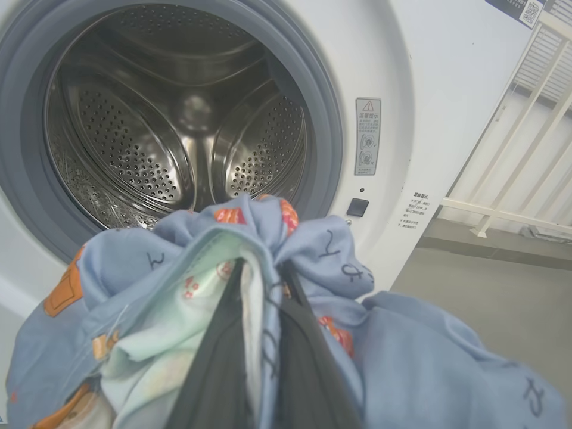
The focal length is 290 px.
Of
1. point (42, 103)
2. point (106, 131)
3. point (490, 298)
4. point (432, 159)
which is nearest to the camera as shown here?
point (42, 103)

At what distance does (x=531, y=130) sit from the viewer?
3.881 ft

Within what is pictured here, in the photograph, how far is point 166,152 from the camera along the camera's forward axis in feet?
1.86

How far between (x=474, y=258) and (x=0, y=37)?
5.304ft

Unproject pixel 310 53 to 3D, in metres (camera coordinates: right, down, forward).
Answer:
(0.020, -0.132, 0.239)

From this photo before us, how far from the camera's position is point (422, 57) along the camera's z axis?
0.25 metres

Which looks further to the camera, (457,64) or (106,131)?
(106,131)

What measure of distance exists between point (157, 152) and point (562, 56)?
1.38 metres

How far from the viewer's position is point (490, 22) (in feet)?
0.81

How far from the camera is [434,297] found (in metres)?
1.04

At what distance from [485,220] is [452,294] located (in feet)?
1.69

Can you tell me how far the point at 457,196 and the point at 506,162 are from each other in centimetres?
22.9

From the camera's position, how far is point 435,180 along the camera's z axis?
0.32 meters

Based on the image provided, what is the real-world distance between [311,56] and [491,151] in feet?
4.29

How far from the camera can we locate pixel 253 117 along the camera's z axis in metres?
0.55

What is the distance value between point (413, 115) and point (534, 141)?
129.5cm

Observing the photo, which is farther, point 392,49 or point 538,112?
point 538,112

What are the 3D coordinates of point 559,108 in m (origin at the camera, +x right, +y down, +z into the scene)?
(1.031, -0.399, 1.111)

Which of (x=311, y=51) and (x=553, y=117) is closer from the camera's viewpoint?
(x=311, y=51)

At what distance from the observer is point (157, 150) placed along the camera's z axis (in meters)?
0.55

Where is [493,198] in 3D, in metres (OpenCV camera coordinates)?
(0.930, -0.071, 1.358)

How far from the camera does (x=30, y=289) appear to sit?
0.965ft

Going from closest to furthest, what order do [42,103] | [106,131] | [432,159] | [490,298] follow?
[42,103], [432,159], [106,131], [490,298]
